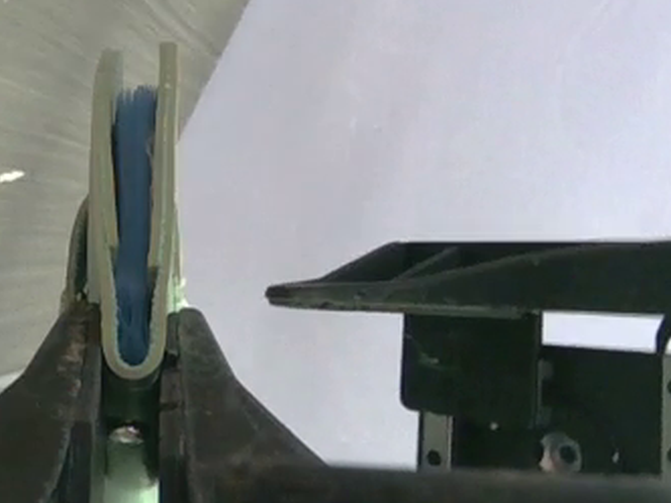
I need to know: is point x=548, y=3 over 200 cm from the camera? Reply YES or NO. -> NO
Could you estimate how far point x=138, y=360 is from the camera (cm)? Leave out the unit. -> 11.4
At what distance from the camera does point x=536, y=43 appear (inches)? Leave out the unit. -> 30.3
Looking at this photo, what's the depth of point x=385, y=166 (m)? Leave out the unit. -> 0.781
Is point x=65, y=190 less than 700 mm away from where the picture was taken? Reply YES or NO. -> YES
